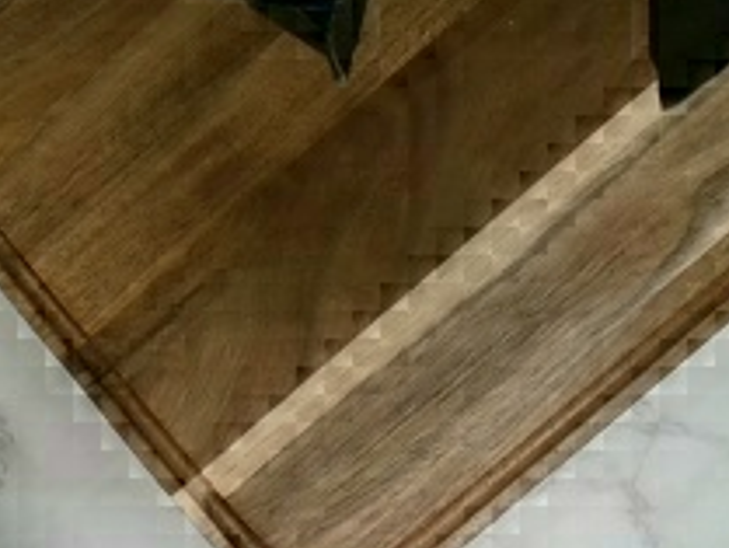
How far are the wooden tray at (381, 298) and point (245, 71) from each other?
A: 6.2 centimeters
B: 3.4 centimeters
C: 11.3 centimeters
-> C
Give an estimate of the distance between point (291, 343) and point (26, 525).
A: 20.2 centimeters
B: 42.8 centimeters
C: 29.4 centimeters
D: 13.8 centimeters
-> D
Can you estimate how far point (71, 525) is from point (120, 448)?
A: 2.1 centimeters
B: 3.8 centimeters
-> B
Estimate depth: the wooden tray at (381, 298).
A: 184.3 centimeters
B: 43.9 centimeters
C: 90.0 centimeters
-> B
